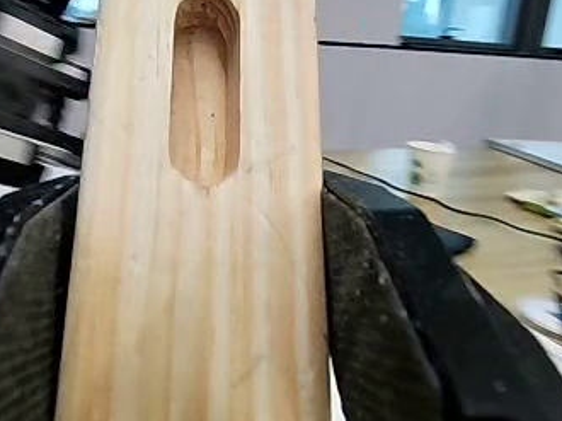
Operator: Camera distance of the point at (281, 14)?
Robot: 10 cm
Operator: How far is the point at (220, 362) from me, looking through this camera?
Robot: 8 cm
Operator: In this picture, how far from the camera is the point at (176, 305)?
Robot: 8 cm
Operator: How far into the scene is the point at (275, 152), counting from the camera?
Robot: 9 cm
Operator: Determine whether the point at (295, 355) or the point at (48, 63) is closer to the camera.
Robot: the point at (295, 355)
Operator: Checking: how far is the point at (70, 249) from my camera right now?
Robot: 8 cm
